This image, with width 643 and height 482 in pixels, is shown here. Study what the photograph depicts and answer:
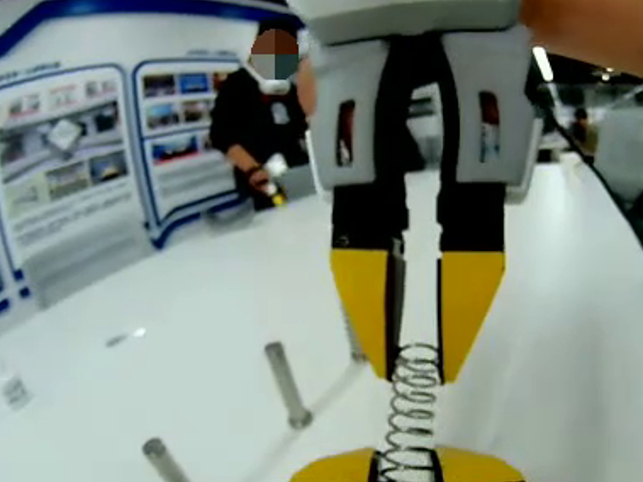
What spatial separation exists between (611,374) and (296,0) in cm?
26.2

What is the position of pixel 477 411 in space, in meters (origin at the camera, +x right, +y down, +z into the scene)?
(0.089, 0.100, 0.179)

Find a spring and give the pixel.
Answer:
(411, 404)

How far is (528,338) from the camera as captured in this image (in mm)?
232

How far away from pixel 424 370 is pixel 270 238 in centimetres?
72.0

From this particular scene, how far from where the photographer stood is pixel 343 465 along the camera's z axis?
8.2cm

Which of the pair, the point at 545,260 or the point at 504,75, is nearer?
the point at 504,75

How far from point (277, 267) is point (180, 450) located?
1.262 feet

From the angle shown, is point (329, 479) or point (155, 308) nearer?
point (329, 479)

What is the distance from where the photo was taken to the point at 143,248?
1067mm

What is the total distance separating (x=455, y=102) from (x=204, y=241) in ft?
3.204

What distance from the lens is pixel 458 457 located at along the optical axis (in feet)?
0.271

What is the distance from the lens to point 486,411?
0.581ft

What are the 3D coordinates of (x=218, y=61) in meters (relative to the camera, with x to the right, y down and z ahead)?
(-0.885, -1.429, 2.570)

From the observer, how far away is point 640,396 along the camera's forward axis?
135 millimetres

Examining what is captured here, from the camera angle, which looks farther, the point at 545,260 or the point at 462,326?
the point at 545,260

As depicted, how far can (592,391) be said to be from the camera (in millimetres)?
157

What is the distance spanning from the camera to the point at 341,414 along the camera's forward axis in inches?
8.24
